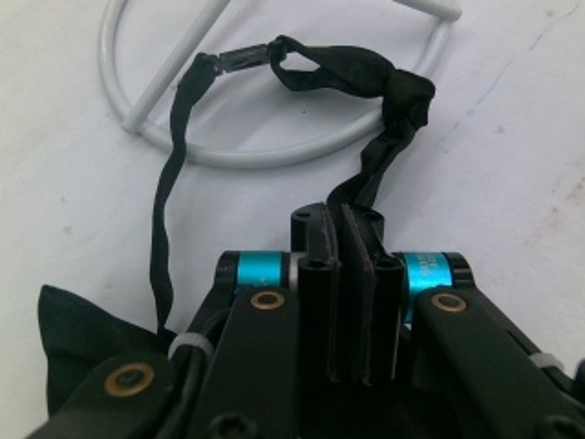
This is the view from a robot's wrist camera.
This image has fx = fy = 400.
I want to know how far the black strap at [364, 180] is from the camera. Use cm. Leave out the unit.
10.4
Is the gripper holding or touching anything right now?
The dark strap comes right up to the gripper's fingers, but it's not clear whether they are gripping it.
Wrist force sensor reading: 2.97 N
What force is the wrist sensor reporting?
2.97 N
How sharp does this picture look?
A bit soft and grainy
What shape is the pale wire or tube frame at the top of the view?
It is rounded like a ring, with straight bars attached to it.
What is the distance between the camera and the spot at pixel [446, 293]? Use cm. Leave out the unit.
7.3
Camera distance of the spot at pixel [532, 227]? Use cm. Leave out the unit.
11.3
